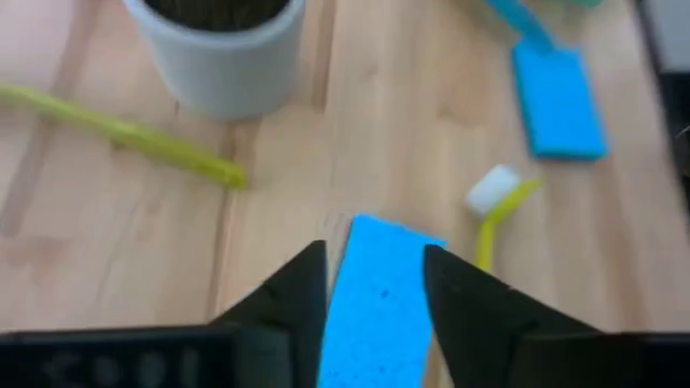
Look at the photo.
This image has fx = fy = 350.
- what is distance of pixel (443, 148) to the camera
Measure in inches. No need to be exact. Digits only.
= 10
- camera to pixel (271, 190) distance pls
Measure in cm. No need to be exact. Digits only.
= 22
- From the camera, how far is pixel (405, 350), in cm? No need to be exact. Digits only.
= 21
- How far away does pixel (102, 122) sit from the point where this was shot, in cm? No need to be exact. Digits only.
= 21
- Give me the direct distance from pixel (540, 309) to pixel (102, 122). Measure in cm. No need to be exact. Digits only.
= 24
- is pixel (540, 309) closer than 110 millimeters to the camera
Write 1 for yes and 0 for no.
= 1
